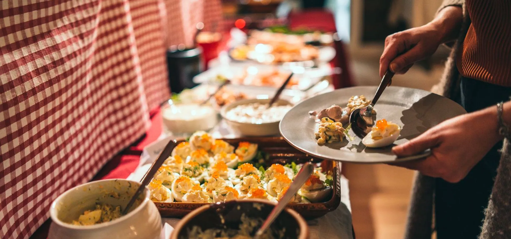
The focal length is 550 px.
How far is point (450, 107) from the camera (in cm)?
96.9
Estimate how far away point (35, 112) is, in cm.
97.8
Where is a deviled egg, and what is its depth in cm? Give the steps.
Pixel: (382, 134)
Opposite edges: (363, 143), (398, 126)
Size in the image = sqrt((398 - 363)^2 + (143 - 126)^2) = 39 px
True size ≈ 6.4 cm
Distance = focal length * true size / size in the image = 550 * 6.4 / 39 = 90.3 cm
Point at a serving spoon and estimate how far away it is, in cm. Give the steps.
Pixel: (366, 112)
Opposite edges: (355, 134), (391, 71)
Size in the image = sqrt((391 - 355)^2 + (134 - 71)^2) = 73 px
True size ≈ 13.1 cm
Distance = focal length * true size / size in the image = 550 * 13.1 / 73 = 98.7 cm
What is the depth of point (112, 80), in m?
1.26
